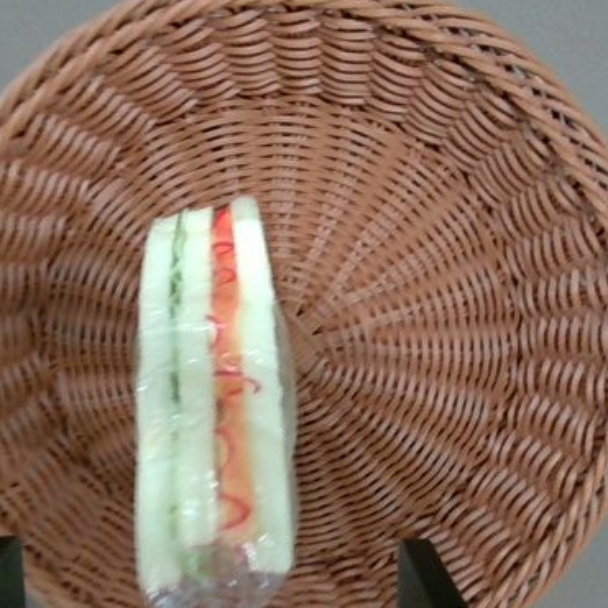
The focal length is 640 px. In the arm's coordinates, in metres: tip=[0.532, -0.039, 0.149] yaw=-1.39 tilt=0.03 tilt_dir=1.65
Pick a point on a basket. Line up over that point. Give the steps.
Basket: at (523, 270)
Spot straight below the gripper: (225, 497)
Offset right in the picture ≈ 0.123 m
Offset up in the picture ≈ 0.064 m
Picture right, in the arm's axes = (cos(yaw), sin(yaw)) = (cos(-1.39), sin(-1.39)) = (0.180, -0.984)
Picture up, in the arm's axes = (-sin(yaw), cos(yaw)) = (0.984, 0.180)
Move = offset right * picture right + offset up * picture up = 0.123 * (0.180, -0.984) + 0.064 * (0.984, 0.180) = (0.085, -0.110) m
Goal = tip + move = (0.532, -0.039) + (0.085, -0.110) = (0.617, -0.149) m
Distance to move = sqrt(0.085^2 + (-0.110)^2) = 0.139 m
Lined up already (within 0.02 m)? 0.139 >= 0.02, so no
